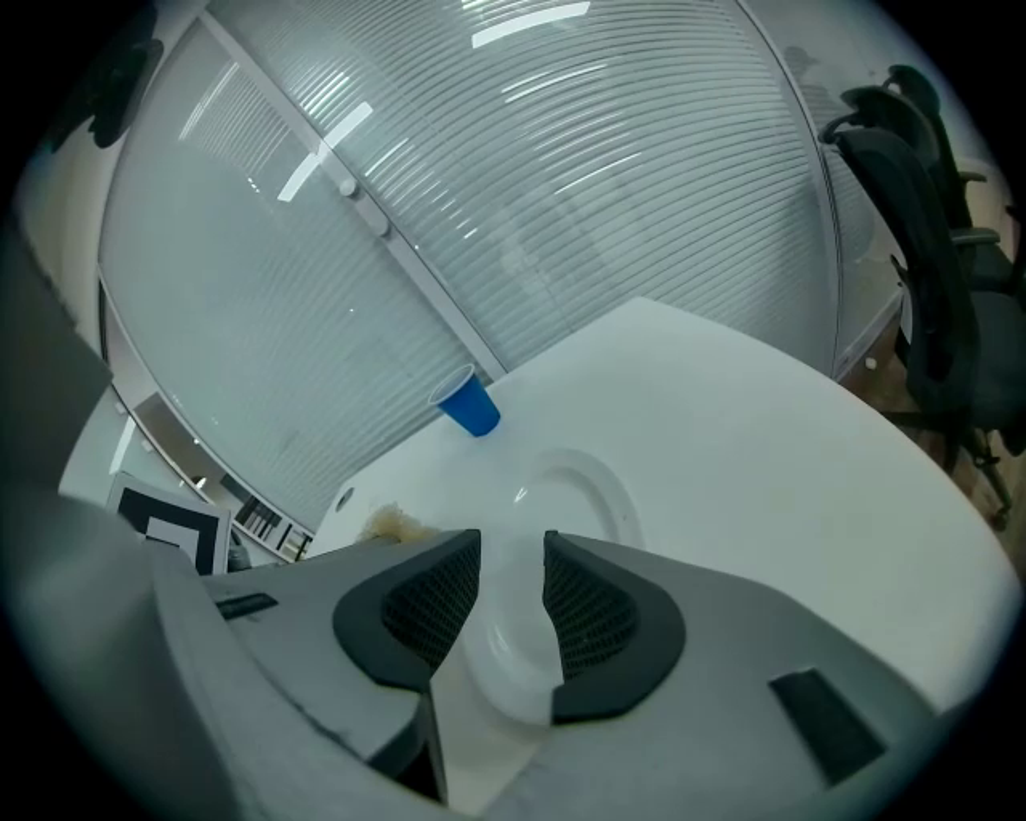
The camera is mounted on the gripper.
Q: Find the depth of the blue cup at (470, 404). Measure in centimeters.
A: approx. 28.1 cm
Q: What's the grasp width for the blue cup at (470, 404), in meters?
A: approx. 0.054 m
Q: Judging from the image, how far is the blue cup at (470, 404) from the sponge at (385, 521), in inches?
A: approx. 6.1 in
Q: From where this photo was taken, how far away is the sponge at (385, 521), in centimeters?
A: approx. 17.6 cm
